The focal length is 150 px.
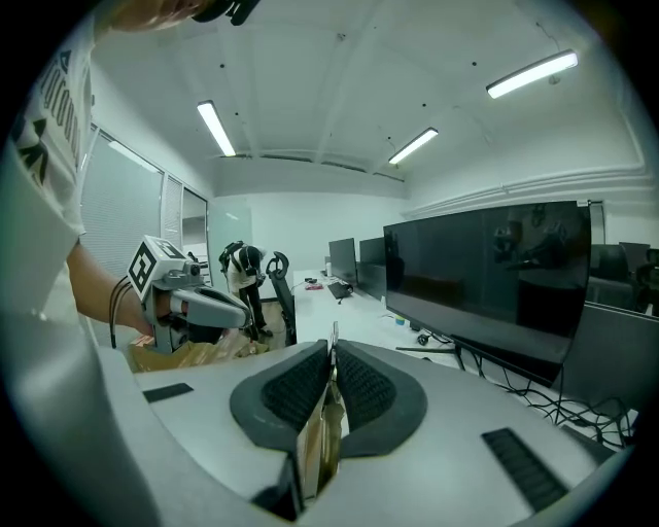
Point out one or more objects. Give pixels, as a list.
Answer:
- metal clip [320,442]

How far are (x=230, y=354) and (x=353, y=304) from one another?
164.9 cm

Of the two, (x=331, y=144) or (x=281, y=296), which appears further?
(x=331, y=144)

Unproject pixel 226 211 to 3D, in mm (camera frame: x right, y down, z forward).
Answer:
(-2317, -1143, 2906)

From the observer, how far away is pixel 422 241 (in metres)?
0.45

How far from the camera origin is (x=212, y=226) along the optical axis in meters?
2.81

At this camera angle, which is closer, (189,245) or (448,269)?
(448,269)

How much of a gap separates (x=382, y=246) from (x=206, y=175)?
3715 millimetres

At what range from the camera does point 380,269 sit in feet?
3.42

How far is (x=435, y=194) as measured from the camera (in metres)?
3.29

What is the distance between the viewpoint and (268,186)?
10.468 feet

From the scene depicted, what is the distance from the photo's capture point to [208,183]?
102.65 inches

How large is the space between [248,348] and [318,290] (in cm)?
103.1

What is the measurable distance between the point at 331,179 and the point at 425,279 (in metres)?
3.84

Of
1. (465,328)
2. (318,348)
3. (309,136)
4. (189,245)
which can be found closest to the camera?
(318,348)

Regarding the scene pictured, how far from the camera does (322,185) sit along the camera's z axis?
3.54 meters

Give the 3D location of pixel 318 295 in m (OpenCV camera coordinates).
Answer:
(-0.117, 0.273, 1.302)

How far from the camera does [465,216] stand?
11.94 inches
